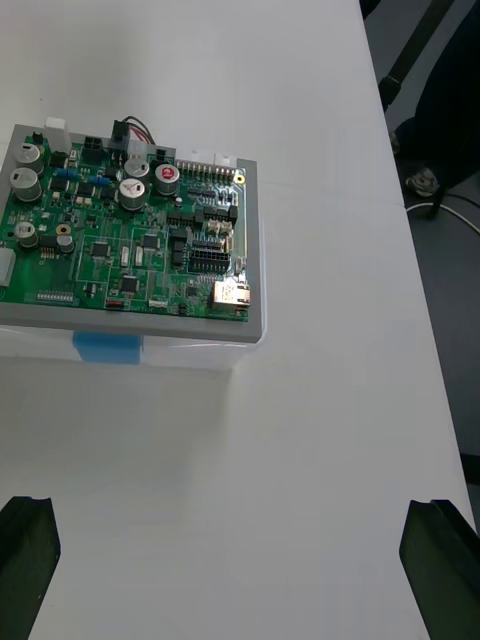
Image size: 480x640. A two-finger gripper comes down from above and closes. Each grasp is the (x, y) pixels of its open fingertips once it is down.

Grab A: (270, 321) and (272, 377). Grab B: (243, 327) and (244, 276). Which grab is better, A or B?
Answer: B

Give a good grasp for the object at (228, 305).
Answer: [[228, 325], [229, 275]]

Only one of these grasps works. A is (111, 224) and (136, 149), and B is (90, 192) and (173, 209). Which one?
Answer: B

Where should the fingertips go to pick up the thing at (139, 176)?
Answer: [[119, 163], [150, 215]]

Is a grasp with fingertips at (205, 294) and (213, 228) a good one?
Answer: No

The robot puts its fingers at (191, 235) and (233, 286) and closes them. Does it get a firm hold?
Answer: No

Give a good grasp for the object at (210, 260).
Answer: [[160, 260], [255, 262]]

